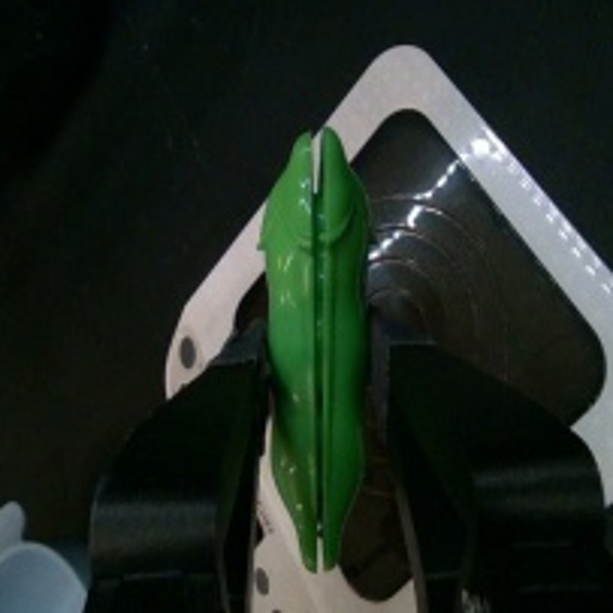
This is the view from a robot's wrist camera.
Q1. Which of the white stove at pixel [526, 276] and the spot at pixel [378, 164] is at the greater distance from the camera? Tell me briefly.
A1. I think the spot at pixel [378, 164].

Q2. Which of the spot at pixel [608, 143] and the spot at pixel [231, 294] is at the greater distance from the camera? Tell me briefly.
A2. I think the spot at pixel [231, 294].

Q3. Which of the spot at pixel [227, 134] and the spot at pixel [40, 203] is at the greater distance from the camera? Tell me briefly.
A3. I think the spot at pixel [40, 203].

